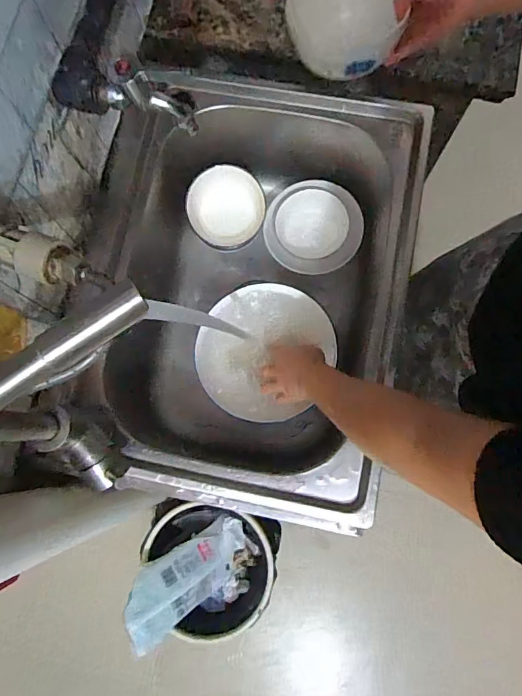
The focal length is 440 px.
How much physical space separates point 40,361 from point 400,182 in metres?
0.508

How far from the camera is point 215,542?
89.9cm

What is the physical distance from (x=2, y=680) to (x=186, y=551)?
91.3 centimetres

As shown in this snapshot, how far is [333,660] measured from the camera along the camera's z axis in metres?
1.060

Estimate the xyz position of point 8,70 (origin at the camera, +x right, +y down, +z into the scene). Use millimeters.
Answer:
(-211, -233, 369)

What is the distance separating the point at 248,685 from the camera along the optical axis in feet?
3.371

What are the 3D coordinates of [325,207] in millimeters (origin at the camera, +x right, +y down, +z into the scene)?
(97, -212, 666)

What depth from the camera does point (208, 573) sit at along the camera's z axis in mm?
861

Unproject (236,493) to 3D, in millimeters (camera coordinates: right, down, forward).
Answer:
(-26, 160, 482)

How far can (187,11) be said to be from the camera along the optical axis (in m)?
0.591

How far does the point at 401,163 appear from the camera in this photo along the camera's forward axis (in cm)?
58.3

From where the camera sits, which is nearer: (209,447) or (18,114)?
(18,114)

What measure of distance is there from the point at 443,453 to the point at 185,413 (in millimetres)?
429

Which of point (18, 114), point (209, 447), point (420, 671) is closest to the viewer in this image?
point (18, 114)

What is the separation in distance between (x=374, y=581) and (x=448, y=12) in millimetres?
1138

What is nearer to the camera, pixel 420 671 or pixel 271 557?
pixel 271 557

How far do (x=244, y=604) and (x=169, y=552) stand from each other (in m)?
0.199

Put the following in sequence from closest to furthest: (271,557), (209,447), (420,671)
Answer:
(209,447) < (271,557) < (420,671)

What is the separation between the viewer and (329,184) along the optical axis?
667 millimetres

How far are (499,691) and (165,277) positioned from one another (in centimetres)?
109.9

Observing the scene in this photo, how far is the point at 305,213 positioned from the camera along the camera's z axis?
67.2 centimetres

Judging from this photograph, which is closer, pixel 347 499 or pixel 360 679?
pixel 347 499

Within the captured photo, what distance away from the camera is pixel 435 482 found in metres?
0.302
